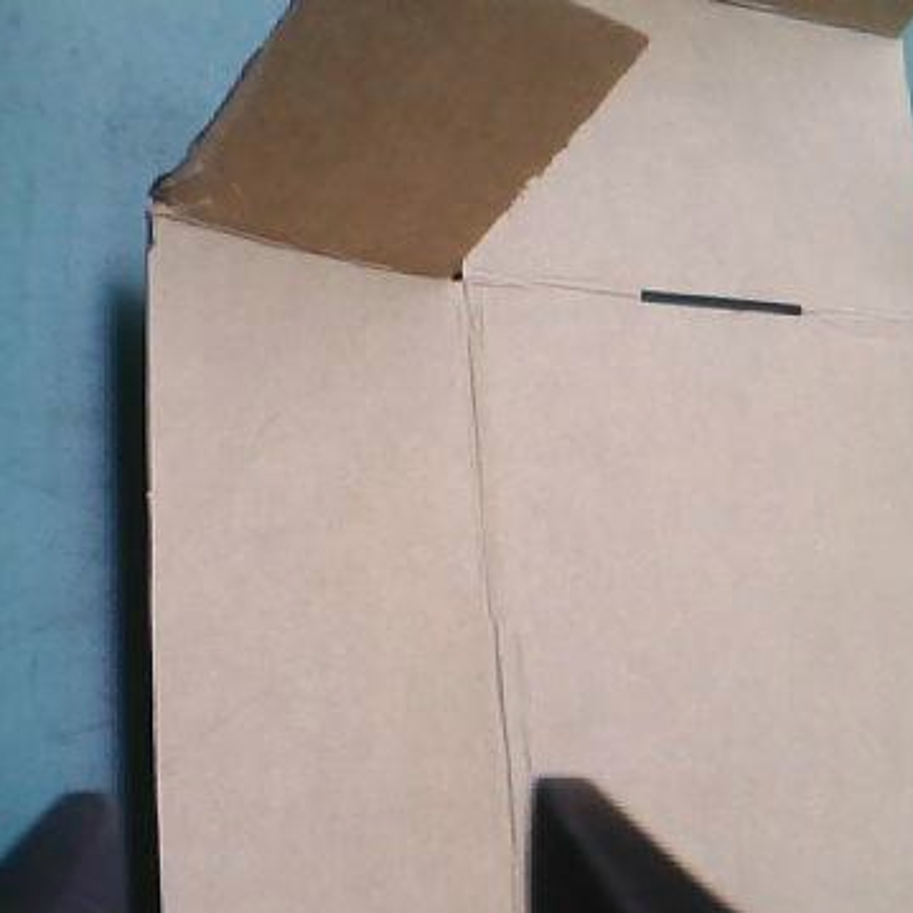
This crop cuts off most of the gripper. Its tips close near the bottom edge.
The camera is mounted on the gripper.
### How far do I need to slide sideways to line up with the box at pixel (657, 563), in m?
0.102 right

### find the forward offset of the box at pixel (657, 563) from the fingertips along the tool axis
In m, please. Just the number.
0.244

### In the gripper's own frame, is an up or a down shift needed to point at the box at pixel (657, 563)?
down

